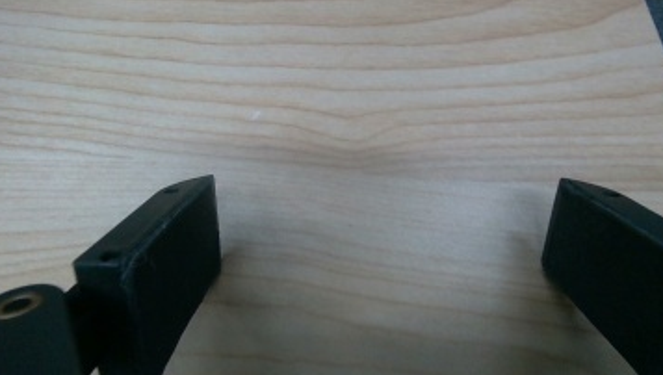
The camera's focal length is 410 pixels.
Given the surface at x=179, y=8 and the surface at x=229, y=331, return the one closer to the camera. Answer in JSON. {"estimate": "surface at x=229, y=331"}
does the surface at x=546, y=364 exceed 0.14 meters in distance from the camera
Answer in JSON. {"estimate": false}
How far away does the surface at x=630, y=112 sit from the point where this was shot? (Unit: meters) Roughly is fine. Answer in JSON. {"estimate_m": 0.12}
